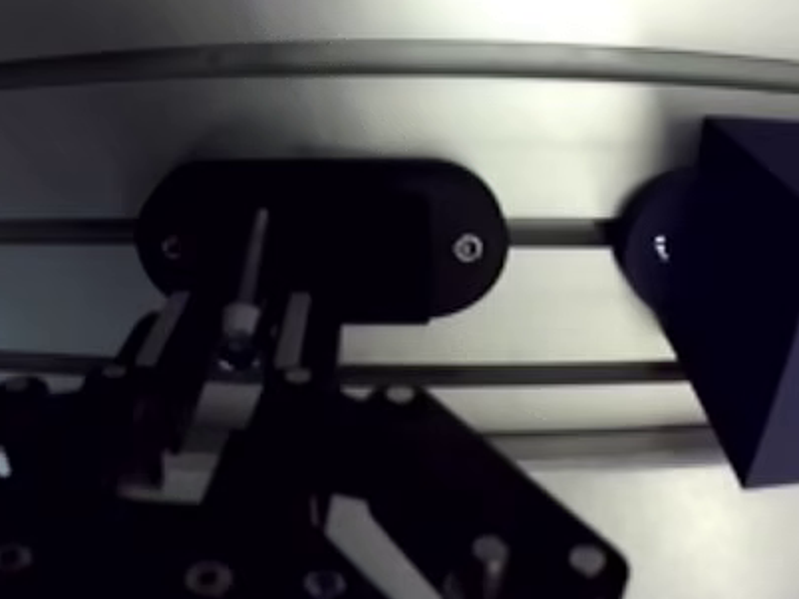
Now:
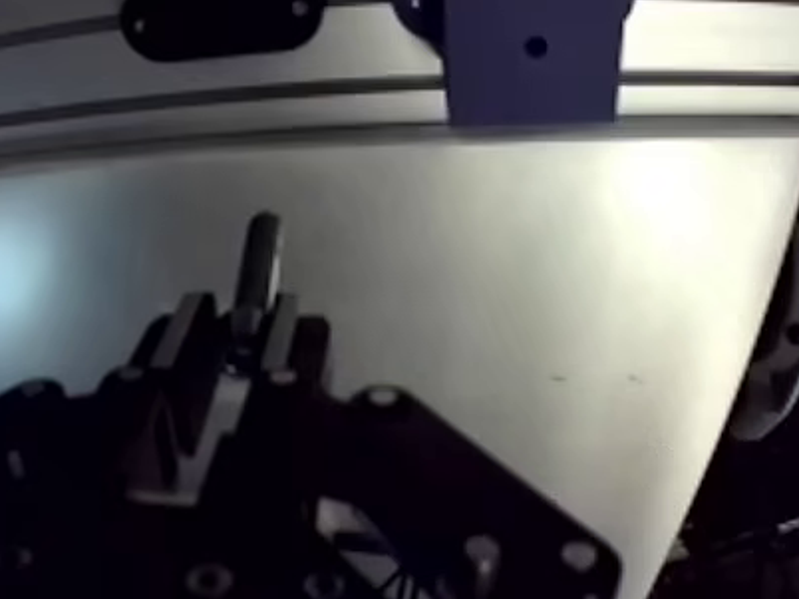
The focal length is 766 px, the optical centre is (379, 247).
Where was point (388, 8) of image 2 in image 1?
[605, 256]
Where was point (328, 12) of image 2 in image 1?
[511, 258]
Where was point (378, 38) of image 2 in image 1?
[578, 302]
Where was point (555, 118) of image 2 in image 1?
out of view
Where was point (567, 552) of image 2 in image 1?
on the gripper
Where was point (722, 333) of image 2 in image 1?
out of view
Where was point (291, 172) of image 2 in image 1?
hidden
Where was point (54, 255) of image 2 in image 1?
hidden
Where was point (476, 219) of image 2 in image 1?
[657, 556]
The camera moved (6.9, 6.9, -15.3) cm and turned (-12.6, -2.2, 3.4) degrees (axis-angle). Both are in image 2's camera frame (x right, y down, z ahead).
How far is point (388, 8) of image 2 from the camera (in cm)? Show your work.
Match in image 1: (605, 256)
Lens distortion: too large to triangulate
Estimated depth ≈ 36.5 cm
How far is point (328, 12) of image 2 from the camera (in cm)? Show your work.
Match in image 1: (511, 258)
Lens distortion: too large to triangulate
Estimated depth ≈ 36.7 cm
